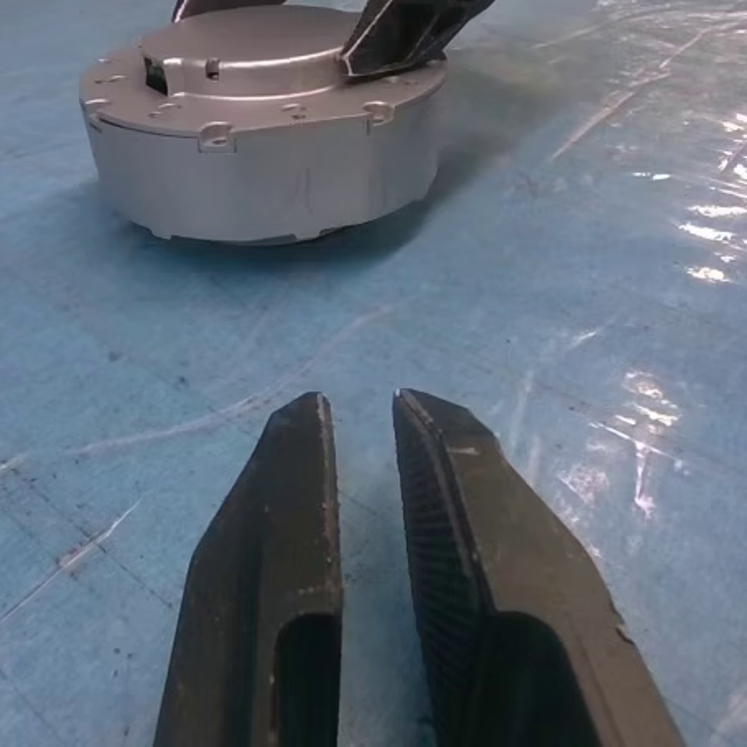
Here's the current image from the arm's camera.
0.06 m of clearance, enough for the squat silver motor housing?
No.
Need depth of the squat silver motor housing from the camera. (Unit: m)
0.135
